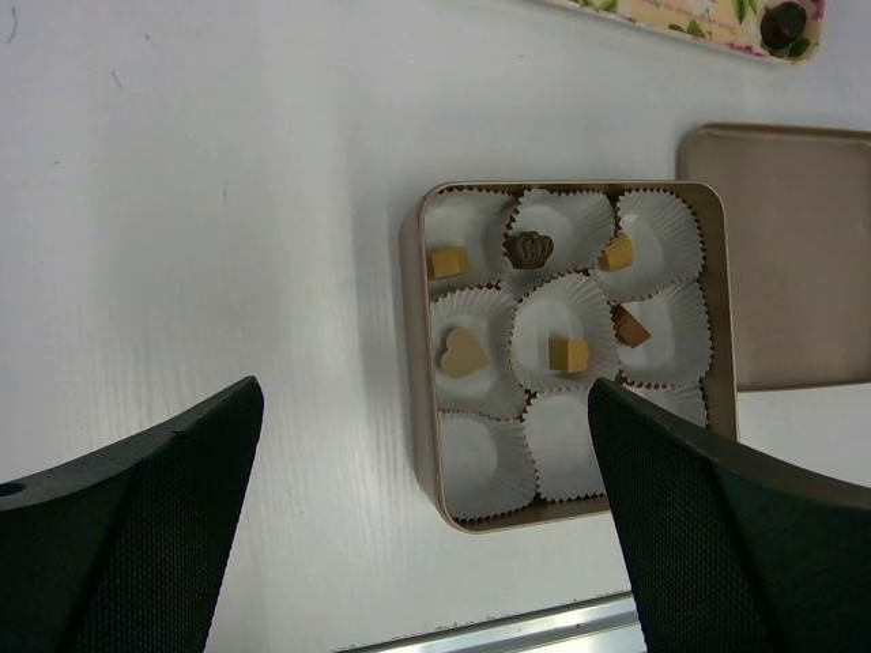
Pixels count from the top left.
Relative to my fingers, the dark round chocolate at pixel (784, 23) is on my right.
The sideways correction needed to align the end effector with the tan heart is 0.021 meters to the right.
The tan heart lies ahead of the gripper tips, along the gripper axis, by 0.107 meters.
